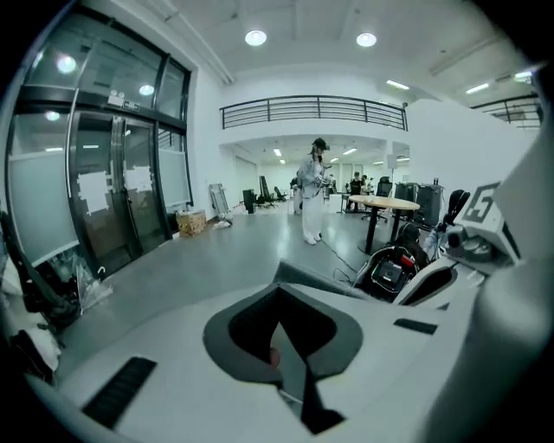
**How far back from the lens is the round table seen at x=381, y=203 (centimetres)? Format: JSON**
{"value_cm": 128.3}

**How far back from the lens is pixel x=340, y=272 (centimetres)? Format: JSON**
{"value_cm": 138.8}

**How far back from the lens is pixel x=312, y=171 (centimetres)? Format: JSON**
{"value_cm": 183.3}

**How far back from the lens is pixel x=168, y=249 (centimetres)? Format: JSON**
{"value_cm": 201.1}

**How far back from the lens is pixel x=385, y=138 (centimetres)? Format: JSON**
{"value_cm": 297.6}

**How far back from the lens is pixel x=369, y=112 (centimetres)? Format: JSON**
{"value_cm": 291.1}

